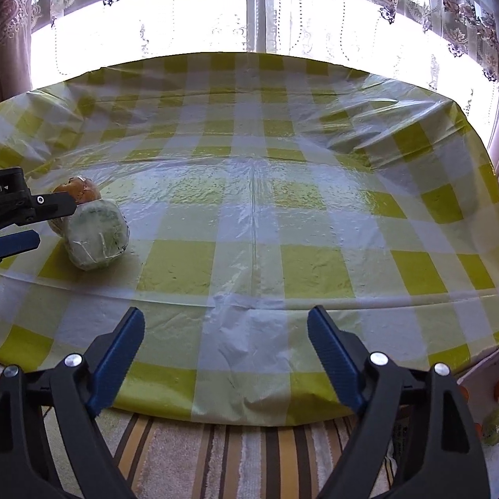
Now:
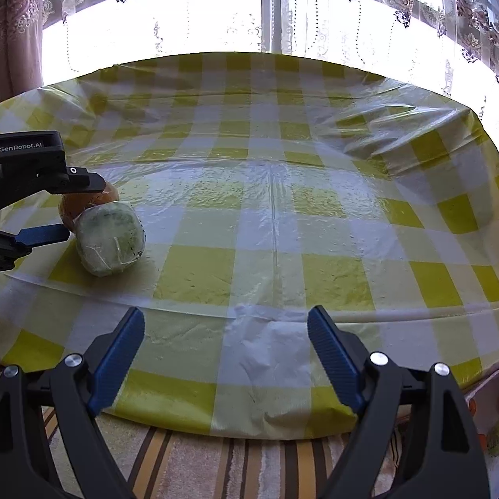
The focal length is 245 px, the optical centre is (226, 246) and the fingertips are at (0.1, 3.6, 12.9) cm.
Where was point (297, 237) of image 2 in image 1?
[276, 229]
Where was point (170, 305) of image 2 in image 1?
[153, 296]
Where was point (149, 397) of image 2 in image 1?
[132, 384]
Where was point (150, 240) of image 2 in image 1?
[134, 236]
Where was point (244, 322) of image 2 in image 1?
[223, 310]
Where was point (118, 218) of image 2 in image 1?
[104, 214]
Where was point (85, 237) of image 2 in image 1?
[72, 233]
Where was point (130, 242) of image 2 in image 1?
[115, 237]
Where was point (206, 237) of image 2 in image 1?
[187, 232]
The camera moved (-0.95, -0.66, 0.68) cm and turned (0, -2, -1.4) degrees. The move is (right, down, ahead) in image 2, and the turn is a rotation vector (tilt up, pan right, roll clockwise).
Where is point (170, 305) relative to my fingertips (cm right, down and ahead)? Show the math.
Same point in image 1: (153, 296)
Lens distortion: small
With the camera's turn undone = (153, 296) rotated by (0, 2, 1.4) degrees = (161, 294)
Parallax in y = 294 - 305 = -11 px
Pixels from centre = 294 - 246 = 48 px
Depth = (focal length * move down - pixels from centre * move ahead) / parallax = (245 * (-0.66) - 48 * 0.68) / (-11) = (-161.7 - 32.64) / (-11) = -194.34 / (-11) = 17.7 cm
Right of the camera: about -4.2 cm
Down from the camera: about 4.4 cm
Offset = (right, down, depth) - fingertips = (-4.2, 4.4, 17.7) - (0.1, 3.6, 12.9) = (-4.3, 0.8, 4.8) cm
Between the fingers? no
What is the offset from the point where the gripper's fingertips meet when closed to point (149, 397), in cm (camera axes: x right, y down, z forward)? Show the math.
Same point in image 1: (132, 384)
Lens distortion: too large to triangulate
Estimated depth: about 12.0 cm
Right of the camera: about -4.6 cm
Down from the camera: about 8.9 cm
Offset = (right, down, depth) - fingertips = (-4.6, 8.9, 12.0) - (0.1, 3.6, 12.9) = (-4.7, 5.3, -0.9) cm
Between the fingers? no
